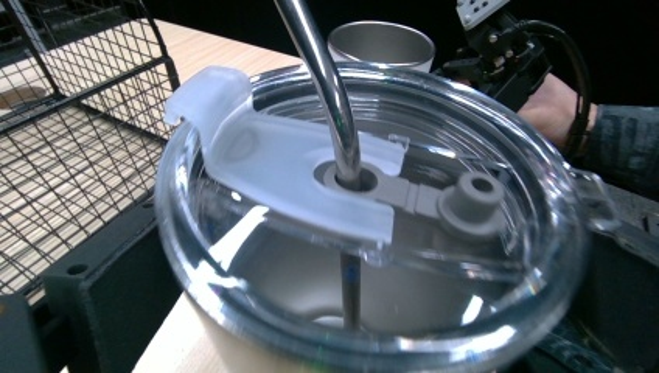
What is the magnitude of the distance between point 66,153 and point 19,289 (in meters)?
0.141

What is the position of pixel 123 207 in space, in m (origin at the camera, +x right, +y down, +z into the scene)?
(-0.164, 0.016, 0.267)

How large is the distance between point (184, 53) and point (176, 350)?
397 mm

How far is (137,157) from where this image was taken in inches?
12.12

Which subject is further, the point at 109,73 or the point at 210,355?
the point at 109,73

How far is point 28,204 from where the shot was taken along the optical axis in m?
0.229

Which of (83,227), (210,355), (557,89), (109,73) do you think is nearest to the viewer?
(210,355)

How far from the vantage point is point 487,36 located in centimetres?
27.0

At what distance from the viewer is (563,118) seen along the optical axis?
0.309m

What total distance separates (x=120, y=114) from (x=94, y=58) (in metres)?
0.154

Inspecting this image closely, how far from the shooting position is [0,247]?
0.778ft

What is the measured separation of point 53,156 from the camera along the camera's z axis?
306 mm

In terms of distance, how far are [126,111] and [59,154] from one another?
79 mm

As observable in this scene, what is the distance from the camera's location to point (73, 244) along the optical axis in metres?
0.241

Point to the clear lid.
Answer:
[366,210]

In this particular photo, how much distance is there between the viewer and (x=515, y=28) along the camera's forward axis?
266 mm

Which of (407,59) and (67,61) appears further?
(67,61)

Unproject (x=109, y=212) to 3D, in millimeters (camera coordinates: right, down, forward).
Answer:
(-173, 20, 264)
